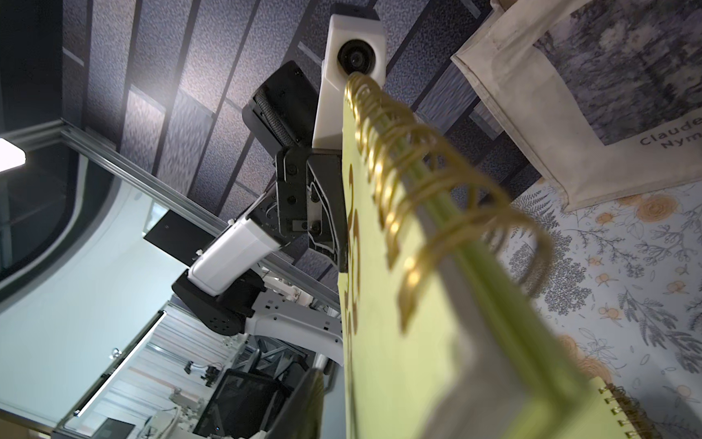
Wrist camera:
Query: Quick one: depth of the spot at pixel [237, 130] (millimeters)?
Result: The spot at pixel [237, 130] sits about 658 mm away.
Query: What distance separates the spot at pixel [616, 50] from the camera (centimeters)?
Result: Maybe 27.7 cm.
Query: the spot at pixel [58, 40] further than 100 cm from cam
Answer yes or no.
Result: No
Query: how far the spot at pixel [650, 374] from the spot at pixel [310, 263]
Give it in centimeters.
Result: Approximately 72.6 cm.
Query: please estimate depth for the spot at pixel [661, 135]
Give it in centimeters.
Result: The camera is 30.2 cm from the spot at pixel [661, 135].
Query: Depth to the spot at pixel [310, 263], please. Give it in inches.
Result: 33.1 in, roughly.
